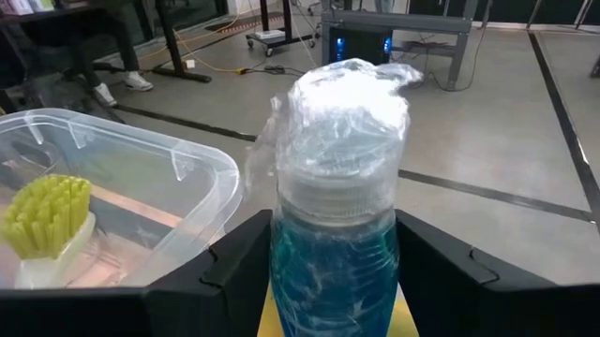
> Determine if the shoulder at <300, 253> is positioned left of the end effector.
Yes
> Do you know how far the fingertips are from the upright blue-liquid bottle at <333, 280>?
Around 2.7 cm, I'd say.
